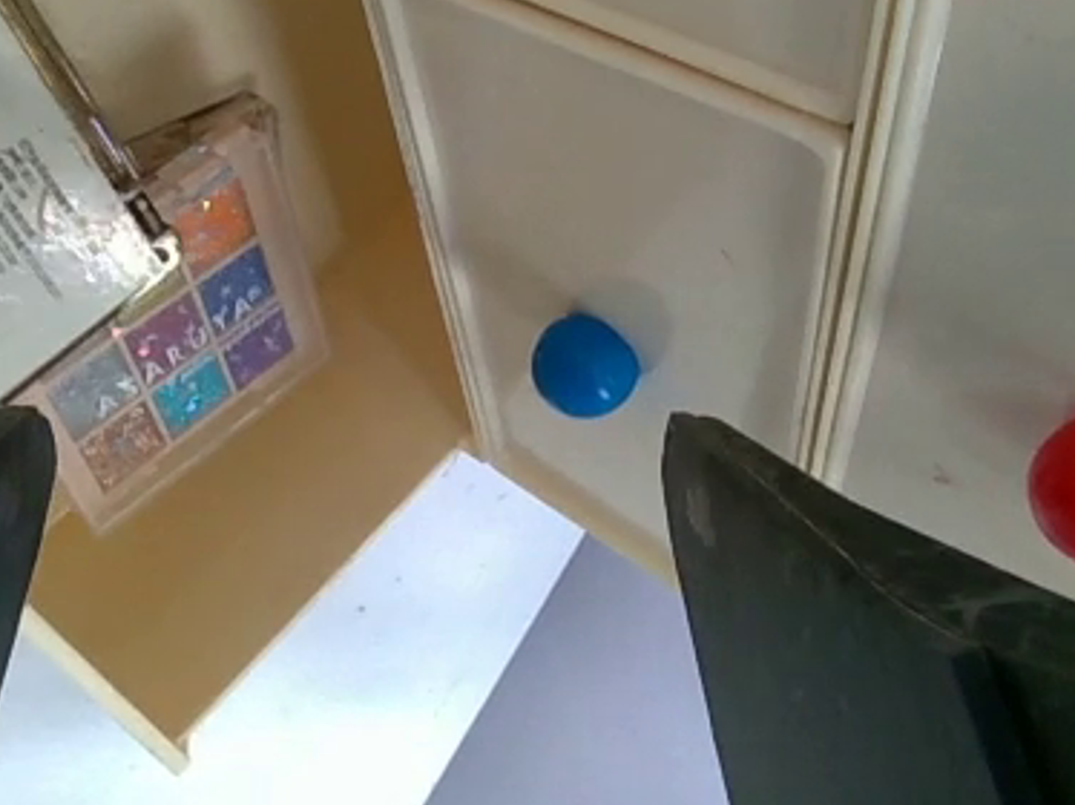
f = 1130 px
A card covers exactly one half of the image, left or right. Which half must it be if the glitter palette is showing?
right

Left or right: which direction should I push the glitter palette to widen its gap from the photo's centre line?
left

